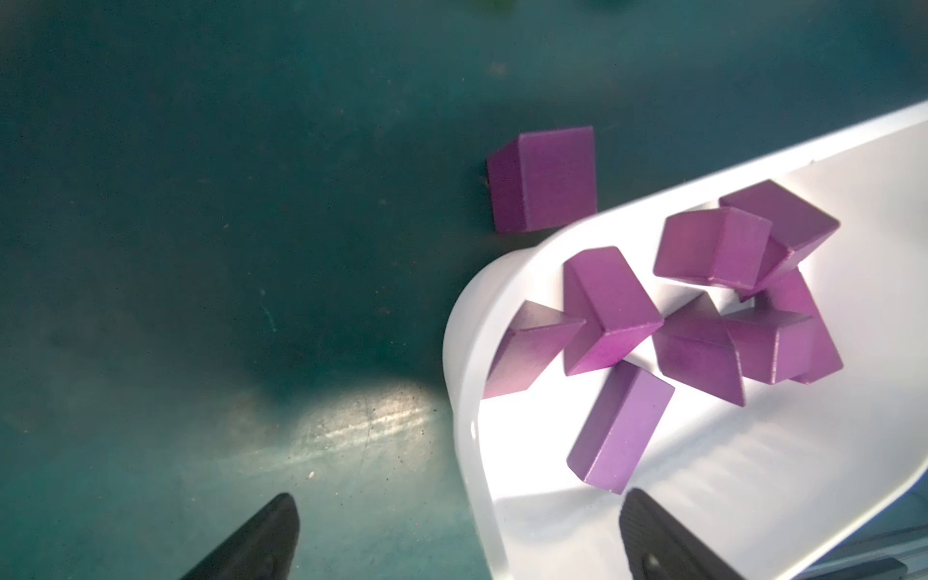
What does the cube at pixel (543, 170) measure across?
Roughly 1.5 inches.
